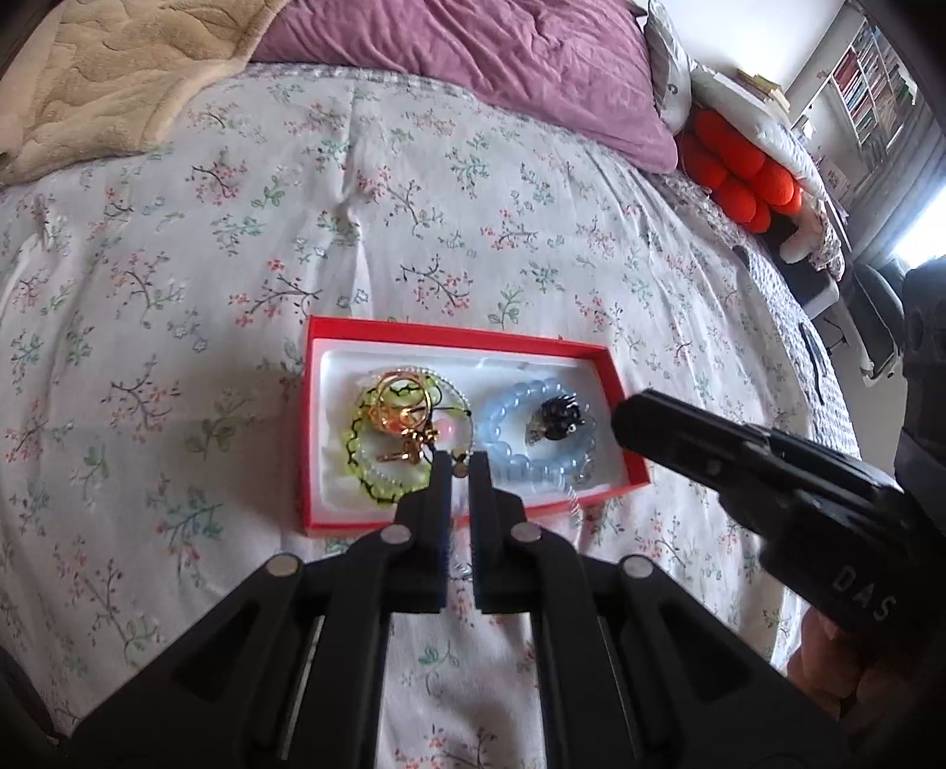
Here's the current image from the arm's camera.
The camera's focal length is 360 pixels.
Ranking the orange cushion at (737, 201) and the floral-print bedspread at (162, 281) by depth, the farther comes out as the orange cushion.
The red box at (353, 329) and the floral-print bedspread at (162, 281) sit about 152 mm from each other.
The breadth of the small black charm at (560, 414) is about 32 mm.
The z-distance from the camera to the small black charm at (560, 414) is 196 mm.
